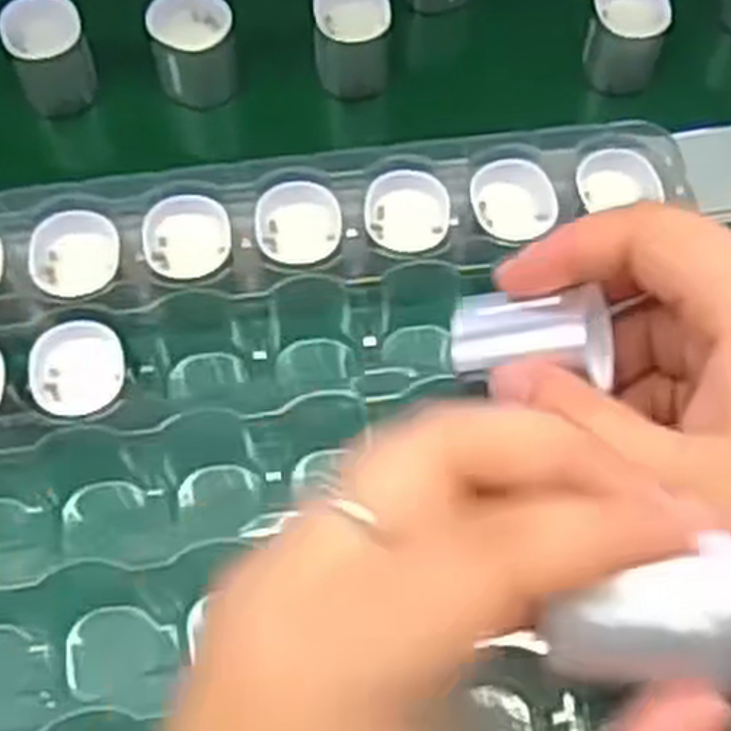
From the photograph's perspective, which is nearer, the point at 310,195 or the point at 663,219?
the point at 663,219

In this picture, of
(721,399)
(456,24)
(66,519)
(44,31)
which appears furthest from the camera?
(456,24)

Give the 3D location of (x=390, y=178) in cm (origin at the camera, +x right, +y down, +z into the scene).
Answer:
(0.8, -6.2, 37.5)

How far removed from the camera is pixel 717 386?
0.259m

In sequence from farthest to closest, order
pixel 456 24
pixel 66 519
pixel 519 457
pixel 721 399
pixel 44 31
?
pixel 456 24 > pixel 44 31 > pixel 66 519 > pixel 721 399 > pixel 519 457

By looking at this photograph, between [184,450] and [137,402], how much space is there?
2.2 cm

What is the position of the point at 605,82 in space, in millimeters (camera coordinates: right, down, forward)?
(95, -112, 447)

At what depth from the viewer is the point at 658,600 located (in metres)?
0.208

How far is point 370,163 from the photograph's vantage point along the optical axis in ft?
1.239

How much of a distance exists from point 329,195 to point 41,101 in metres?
0.144

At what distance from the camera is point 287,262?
37.8 centimetres

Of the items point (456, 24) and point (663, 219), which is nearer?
point (663, 219)

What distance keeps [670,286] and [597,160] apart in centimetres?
12.5

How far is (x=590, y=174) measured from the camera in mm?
383

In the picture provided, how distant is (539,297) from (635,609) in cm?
10.3

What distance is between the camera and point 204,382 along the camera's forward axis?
1.263ft

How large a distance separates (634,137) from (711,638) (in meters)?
0.220

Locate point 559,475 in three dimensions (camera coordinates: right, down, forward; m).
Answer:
(0.036, 0.020, 0.212)

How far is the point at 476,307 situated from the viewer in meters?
0.302

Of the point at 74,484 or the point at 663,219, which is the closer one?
the point at 663,219

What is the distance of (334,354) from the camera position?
38.9 centimetres

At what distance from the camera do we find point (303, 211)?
0.382 m

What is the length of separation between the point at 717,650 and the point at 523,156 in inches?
8.45
